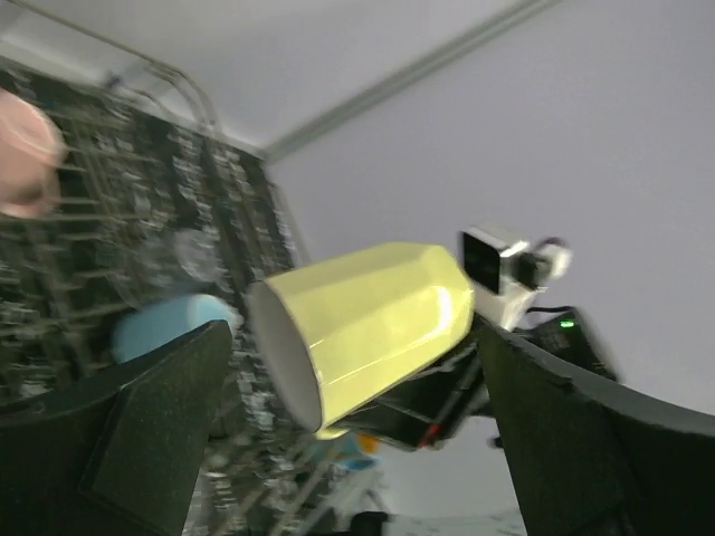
Depth-wise, of the surface at x=626, y=398 and the surface at x=302, y=331, the nearer is the surface at x=626, y=398.
Seen from the camera, of the surface at x=211, y=484 and the surface at x=125, y=430 the further one is the surface at x=211, y=484.
The photo places the surface at x=76, y=509 at a depth of 7 centimeters.
Out of the surface at x=238, y=233 and the surface at x=99, y=520, closest to the camera is the surface at x=99, y=520.
Straight-line distance, the surface at x=76, y=509 to the surface at x=302, y=331: 13 centimeters.
The vector from the surface at x=211, y=484 to the surface at x=125, y=430 has a length of 55 centimeters.
